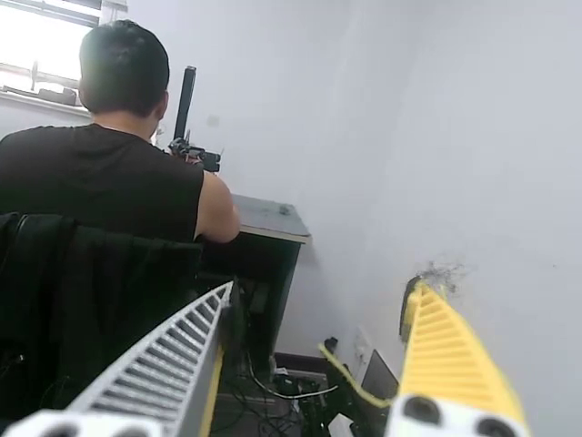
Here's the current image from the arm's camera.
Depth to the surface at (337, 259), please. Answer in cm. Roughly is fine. 186 cm
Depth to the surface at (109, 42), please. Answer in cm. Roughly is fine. 71 cm
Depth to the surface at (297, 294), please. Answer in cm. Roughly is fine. 194 cm
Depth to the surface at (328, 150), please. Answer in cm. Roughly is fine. 170 cm
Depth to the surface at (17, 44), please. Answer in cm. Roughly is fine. 141 cm
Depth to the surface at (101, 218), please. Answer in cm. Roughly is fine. 63 cm
